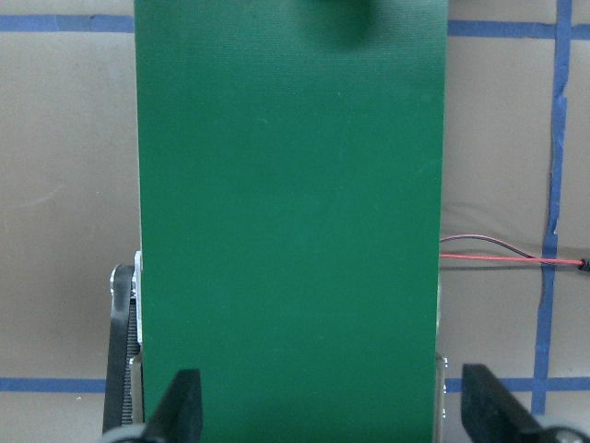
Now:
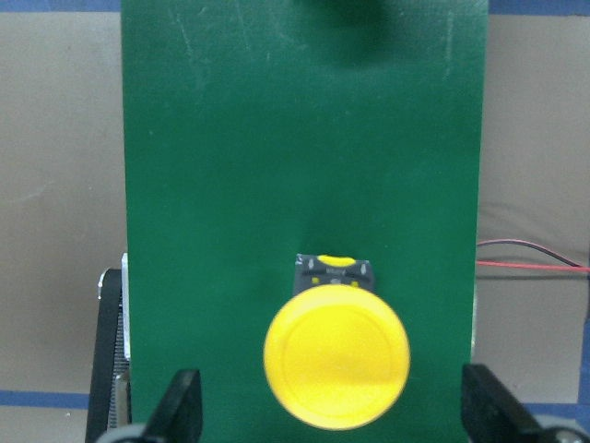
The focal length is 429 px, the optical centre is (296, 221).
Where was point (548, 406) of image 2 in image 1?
[508, 380]
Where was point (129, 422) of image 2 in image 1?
[143, 398]
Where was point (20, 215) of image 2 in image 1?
[33, 218]
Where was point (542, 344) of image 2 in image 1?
[501, 326]
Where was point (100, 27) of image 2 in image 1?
[104, 46]
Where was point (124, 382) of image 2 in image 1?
[139, 365]
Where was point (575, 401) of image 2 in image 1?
[531, 376]
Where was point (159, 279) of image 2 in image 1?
[168, 274]
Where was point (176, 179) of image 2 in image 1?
[183, 188]
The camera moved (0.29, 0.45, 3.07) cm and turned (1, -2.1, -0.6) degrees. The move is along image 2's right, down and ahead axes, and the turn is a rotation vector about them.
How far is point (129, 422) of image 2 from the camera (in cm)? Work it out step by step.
In image 1: (143, 398)
Lens distortion: small
Without the rotation = (143, 398) rotated by (-1, 2.1, 0.6) degrees = (158, 403)
Parallax in x = 158 - 129 = 29 px
Pixels from centre = 158 - 296 = -138 px
Depth = (focal length · move right - pixels from centre · move ahead) / parallax = (429 · 0.29 - (-138) · 3.07) / 29 = (124.41 - (-423.66)) / 29 = 548.07 / 29 = 18.9 cm
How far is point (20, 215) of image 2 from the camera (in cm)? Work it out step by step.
In image 1: (33, 218)
Lens distortion: small
Without the rotation = (33, 218) rotated by (-1, 2.1, 0.6) degrees = (54, 223)
Parallax in x = 54 - 20 = 34 px
Pixels from centre = 54 - 296 = -242 px
Depth = (focal length · move right - pixels from centre · move ahead) / parallax = (429 · 0.29 - (-242) · 3.07) / 34 = (124.41 - (-742.94)) / 34 = 867.35 / 34 = 25.5 cm
